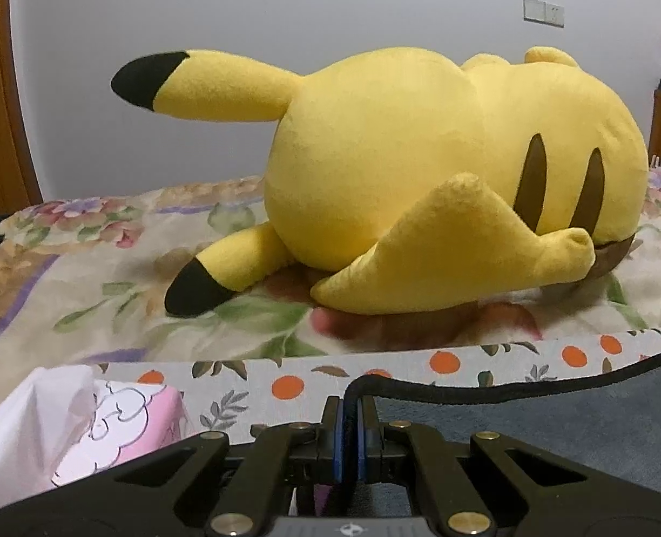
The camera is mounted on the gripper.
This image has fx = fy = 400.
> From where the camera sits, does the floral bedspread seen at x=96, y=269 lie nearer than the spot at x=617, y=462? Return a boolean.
False
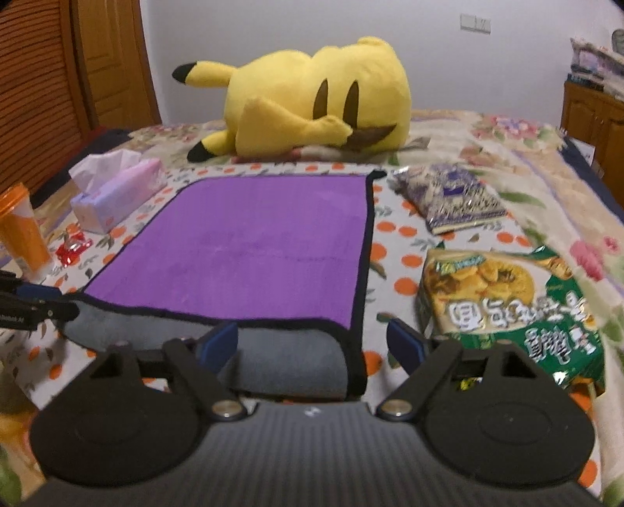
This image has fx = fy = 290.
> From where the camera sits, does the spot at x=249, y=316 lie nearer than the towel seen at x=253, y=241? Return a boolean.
True
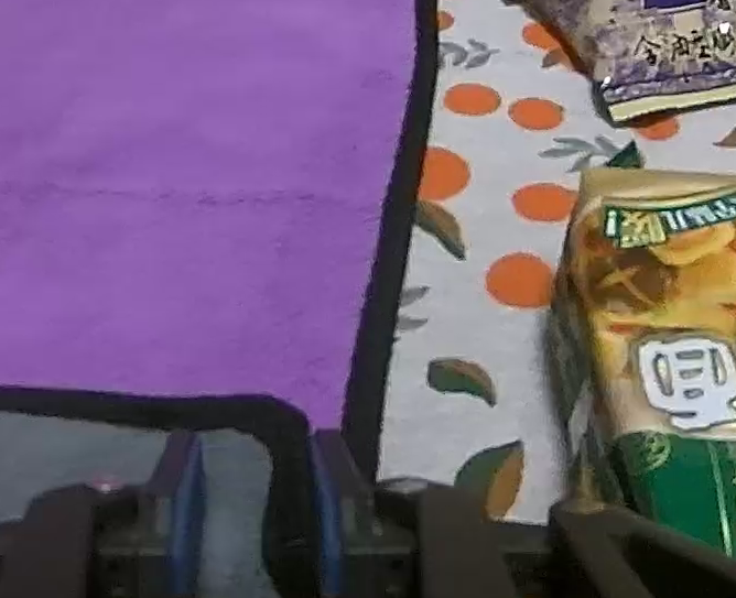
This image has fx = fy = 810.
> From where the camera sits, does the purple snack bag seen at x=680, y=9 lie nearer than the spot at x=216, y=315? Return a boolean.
False
